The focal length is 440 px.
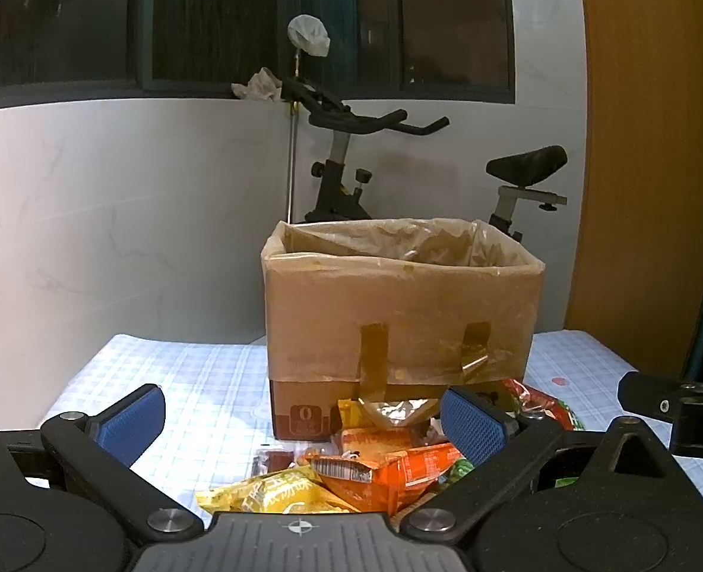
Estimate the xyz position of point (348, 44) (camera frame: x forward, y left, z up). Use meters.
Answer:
(1.725, -0.011, 1.037)

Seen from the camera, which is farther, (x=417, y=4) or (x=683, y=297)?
(x=417, y=4)

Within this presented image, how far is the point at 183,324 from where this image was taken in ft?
4.707

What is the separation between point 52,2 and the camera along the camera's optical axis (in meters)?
0.912

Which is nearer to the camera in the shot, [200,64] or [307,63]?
[200,64]

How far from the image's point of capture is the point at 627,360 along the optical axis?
0.822 meters

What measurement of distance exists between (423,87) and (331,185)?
552 mm

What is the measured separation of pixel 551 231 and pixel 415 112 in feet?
2.040

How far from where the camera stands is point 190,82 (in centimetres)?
139.9

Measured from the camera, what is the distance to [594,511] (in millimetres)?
59

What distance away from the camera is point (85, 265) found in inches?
42.71

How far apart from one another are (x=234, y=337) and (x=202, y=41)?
3.768 ft

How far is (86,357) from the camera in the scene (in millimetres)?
1119

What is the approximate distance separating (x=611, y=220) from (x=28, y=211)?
135.1cm

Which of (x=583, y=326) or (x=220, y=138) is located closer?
(x=583, y=326)

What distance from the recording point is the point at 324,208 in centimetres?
147.7

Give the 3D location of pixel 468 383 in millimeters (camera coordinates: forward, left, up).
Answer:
(455, -126, -102)

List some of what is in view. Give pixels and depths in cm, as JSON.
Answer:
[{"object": "yellow packet", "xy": [271, 495], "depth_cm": 32.3}, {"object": "orange packet", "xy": [383, 473], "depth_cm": 31.8}]
